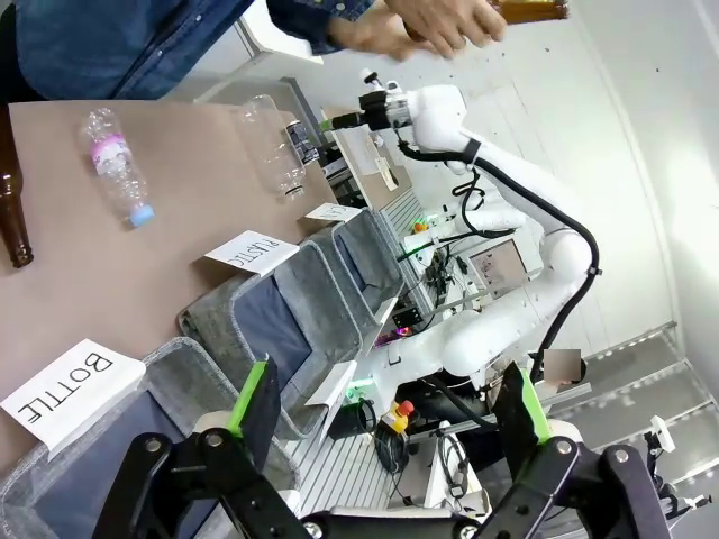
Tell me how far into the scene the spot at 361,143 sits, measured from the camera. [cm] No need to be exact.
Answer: 210 cm
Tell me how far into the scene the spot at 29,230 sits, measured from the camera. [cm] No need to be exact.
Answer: 34 cm
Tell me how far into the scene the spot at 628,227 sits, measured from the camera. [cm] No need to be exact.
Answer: 320 cm
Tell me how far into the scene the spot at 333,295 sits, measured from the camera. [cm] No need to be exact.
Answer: 74 cm
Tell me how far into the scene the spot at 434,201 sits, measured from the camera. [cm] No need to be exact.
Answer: 350 cm
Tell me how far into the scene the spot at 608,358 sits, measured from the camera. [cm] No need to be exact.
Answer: 378 cm
